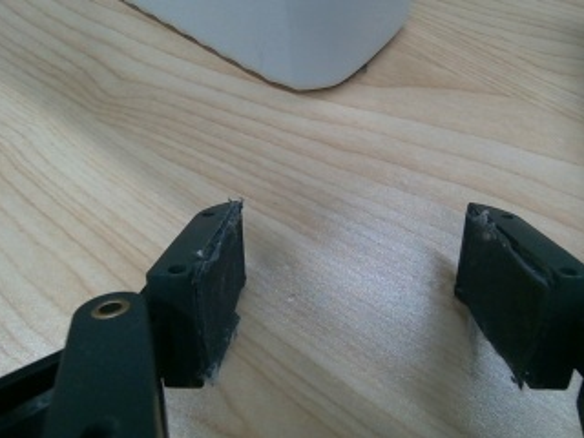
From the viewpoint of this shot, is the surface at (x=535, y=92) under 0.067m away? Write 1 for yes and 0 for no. 0
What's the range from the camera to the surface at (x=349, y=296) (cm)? It's about 10.4cm away.
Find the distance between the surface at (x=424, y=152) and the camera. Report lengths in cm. I'd estimate 12.6cm.
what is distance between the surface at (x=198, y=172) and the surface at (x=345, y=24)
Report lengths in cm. About 6.4cm, straight-line.
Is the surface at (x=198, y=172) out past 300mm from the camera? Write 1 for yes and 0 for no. 0
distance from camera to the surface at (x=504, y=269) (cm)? 7.5cm or so.
